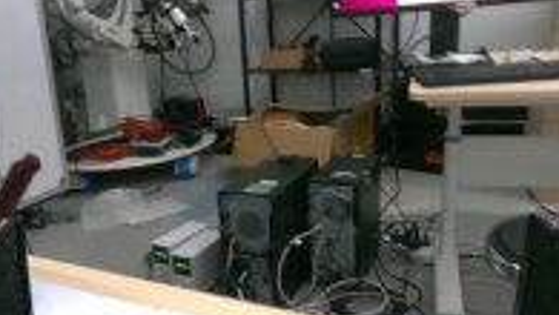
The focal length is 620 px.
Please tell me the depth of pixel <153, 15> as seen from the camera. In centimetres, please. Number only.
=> 332.2
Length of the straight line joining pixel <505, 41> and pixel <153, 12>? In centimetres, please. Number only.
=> 171.5
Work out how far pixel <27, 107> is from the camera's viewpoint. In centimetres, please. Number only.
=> 252.1
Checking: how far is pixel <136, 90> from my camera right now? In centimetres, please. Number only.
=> 339.0
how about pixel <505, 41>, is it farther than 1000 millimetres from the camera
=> yes
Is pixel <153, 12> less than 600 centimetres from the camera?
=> yes
